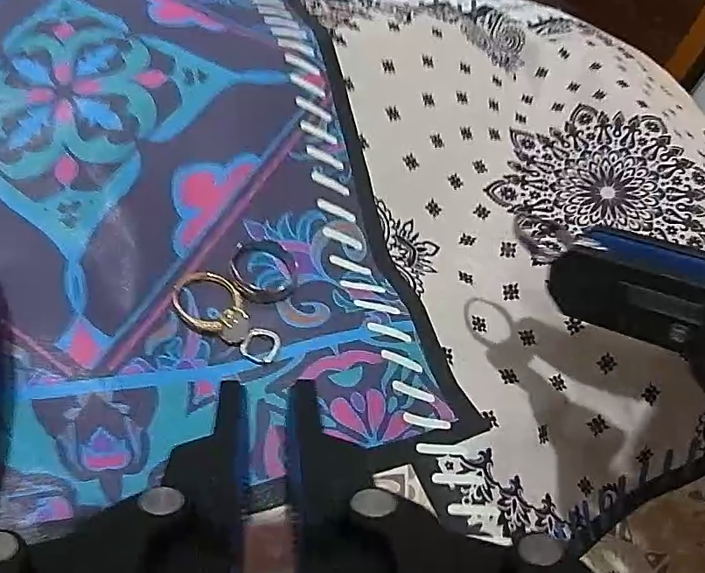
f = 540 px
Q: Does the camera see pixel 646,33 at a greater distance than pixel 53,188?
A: yep
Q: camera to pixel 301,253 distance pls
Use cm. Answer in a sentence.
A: The depth at pixel 301,253 is 17.5 centimeters.
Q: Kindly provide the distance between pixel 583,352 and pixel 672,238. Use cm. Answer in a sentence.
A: The Euclidean distance from pixel 583,352 to pixel 672,238 measures 6.5 centimeters.
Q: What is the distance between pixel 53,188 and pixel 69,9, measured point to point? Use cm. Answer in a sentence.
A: Pixel 53,188 and pixel 69,9 are 8.6 centimeters apart.
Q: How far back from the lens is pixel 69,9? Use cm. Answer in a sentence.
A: The distance between the camera and pixel 69,9 comes out to 17.0 centimeters.
